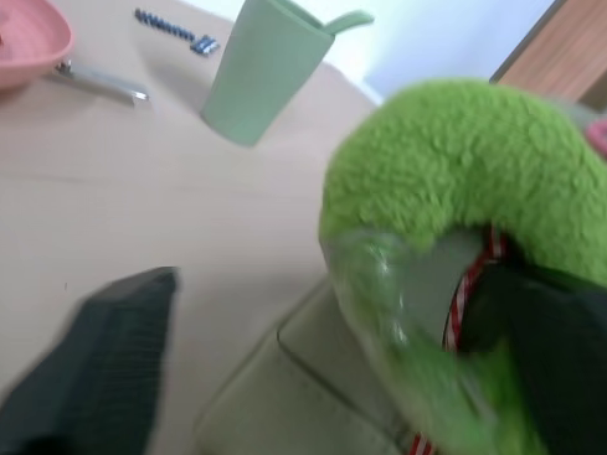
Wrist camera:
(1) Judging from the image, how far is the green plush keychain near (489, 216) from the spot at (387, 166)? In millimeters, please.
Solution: roughly 24mm
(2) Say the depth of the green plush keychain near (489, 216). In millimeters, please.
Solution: roughly 101mm
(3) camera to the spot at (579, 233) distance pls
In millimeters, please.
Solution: roughly 94mm
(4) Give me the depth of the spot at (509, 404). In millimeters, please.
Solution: roughly 92mm
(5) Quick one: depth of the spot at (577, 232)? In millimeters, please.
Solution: roughly 94mm
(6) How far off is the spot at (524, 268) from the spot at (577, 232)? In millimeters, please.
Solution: roughly 12mm
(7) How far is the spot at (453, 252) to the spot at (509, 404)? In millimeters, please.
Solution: roughly 32mm
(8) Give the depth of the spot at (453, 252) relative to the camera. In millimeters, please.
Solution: roughly 105mm
